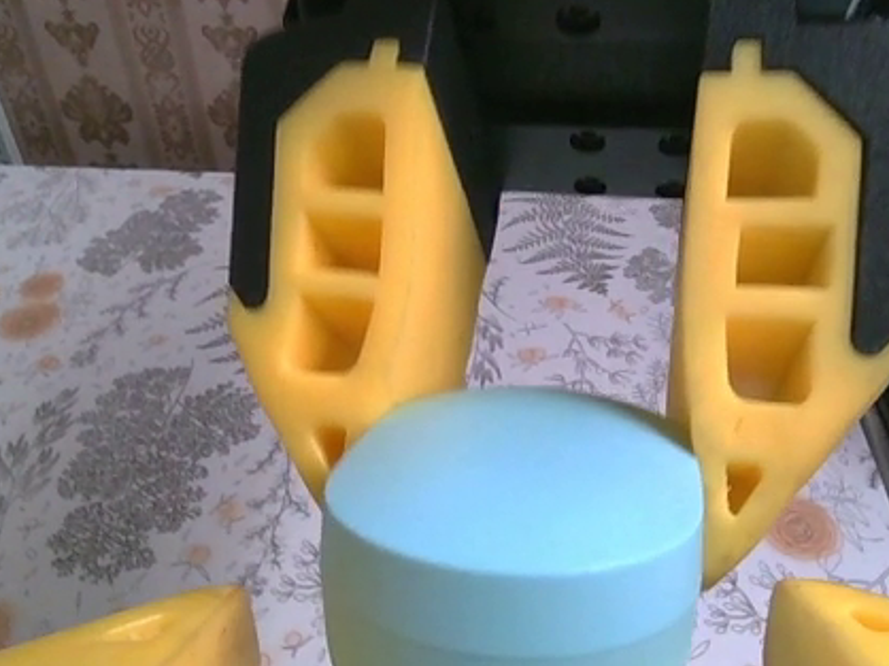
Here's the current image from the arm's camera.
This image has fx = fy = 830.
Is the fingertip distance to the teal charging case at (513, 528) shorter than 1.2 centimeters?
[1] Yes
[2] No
2

